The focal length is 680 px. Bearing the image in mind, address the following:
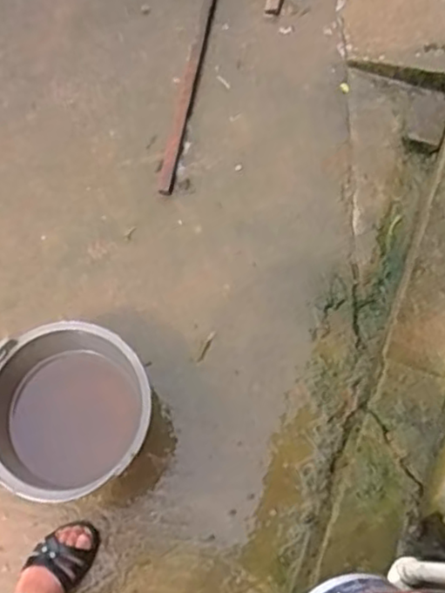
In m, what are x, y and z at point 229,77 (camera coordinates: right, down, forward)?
(0.015, -0.491, 1.511)

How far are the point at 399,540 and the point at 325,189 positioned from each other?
704 millimetres

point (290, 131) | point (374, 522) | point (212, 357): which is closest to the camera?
point (374, 522)

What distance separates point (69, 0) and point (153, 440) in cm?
106.6

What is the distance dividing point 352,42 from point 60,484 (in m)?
1.110

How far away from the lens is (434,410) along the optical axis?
111.0 centimetres

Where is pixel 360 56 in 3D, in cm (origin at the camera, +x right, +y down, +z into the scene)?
(30.4, -52.8, 149.4)

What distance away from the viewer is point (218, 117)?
4.859 ft

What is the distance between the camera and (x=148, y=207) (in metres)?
1.431

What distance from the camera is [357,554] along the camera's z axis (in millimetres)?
1010

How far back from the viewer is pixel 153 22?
157.1cm

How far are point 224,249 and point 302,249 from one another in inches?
6.20

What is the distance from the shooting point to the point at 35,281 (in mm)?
1394

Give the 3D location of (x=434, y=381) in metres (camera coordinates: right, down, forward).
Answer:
(0.345, 0.139, 1.134)

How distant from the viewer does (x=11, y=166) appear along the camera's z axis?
1498 millimetres

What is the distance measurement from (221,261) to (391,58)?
58.7 centimetres

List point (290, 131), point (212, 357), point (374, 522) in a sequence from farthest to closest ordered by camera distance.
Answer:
point (290, 131)
point (212, 357)
point (374, 522)

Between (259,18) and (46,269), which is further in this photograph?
(259,18)

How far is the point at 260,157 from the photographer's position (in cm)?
146.1

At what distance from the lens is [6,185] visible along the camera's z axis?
4.867 feet

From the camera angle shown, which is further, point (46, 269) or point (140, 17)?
point (140, 17)

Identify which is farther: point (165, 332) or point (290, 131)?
point (290, 131)

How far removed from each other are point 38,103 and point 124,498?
0.904m
